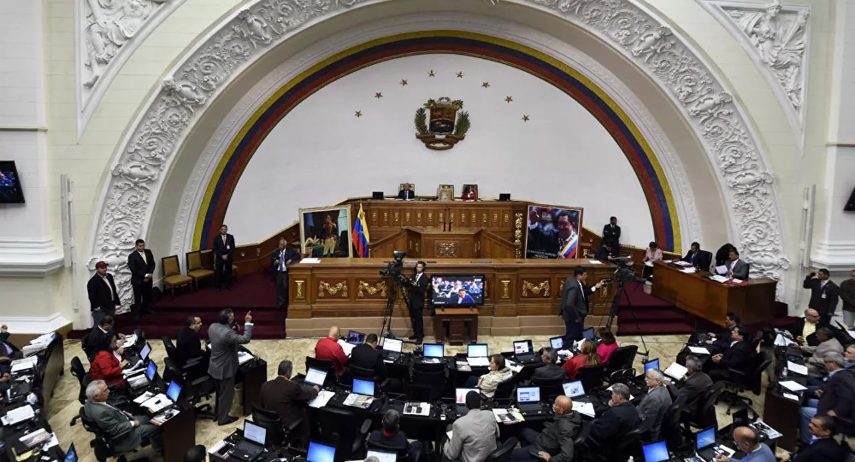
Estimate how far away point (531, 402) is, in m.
5.14
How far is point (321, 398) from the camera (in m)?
5.05
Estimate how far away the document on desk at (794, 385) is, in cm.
563.7
